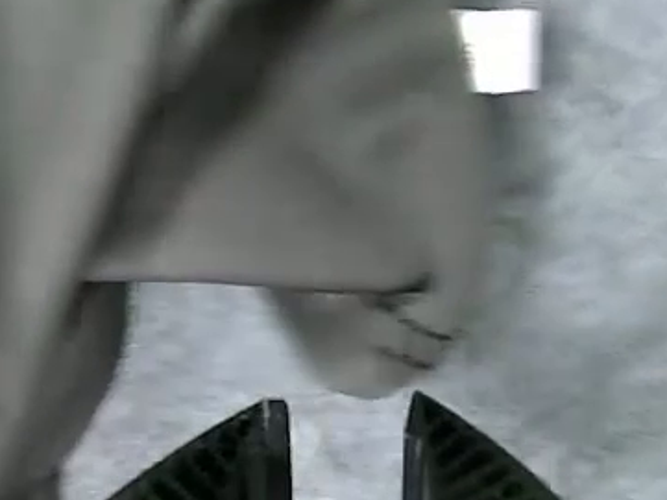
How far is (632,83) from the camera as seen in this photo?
0.542 ft

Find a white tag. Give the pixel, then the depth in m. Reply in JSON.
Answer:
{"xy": [497, 52], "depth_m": 0.165}

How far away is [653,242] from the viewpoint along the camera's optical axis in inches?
6.68

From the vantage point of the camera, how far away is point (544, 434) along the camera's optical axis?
17.6 cm

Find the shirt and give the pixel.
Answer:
(122, 80)

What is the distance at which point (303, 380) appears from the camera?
17.6 cm

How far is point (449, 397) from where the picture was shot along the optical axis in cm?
17.5

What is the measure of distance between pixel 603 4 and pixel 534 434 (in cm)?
8.7

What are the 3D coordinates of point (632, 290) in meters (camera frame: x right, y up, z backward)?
(0.060, -0.008, -0.171)

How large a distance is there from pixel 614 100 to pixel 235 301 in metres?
0.085

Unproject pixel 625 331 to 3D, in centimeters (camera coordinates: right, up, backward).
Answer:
(6.0, -1.7, -17.2)

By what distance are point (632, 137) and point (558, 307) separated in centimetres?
3.6

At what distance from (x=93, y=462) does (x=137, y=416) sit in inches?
0.57

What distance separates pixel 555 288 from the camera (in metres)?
0.171

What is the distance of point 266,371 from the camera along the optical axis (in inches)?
6.90

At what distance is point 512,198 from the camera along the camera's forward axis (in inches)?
6.66
